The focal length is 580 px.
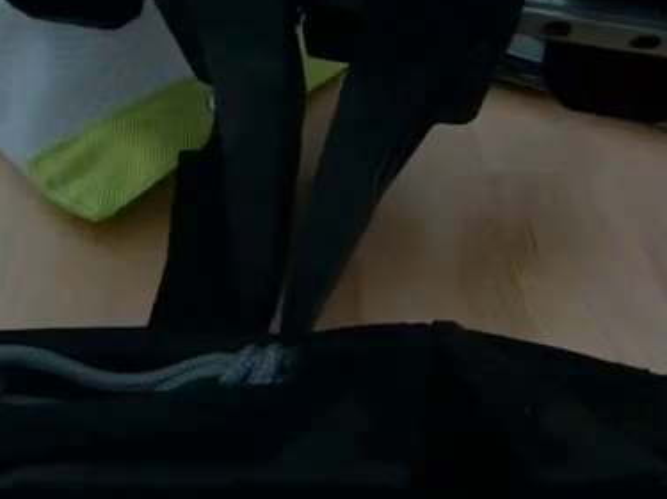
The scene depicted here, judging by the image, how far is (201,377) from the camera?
98mm

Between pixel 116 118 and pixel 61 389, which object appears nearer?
pixel 61 389

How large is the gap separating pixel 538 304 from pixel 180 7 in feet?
0.330

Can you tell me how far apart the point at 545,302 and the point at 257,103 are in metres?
0.083

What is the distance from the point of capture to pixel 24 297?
0.405 ft

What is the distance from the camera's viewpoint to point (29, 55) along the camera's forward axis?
0.163m

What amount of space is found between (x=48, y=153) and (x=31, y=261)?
3.1 cm

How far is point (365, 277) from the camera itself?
136mm

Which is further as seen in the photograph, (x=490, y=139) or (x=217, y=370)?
(x=490, y=139)

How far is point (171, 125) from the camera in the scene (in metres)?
0.156

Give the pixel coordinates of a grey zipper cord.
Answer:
[116,377]

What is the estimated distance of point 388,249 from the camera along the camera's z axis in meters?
0.141

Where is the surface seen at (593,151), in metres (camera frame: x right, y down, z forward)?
(0.079, -0.030, 0.170)

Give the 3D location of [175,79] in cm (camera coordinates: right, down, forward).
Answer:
(-4.5, -4.9, 16.7)

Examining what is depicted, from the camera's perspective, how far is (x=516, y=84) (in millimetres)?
187

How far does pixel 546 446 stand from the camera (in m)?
0.060

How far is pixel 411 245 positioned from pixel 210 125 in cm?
6.4

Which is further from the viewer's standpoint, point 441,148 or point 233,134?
point 441,148
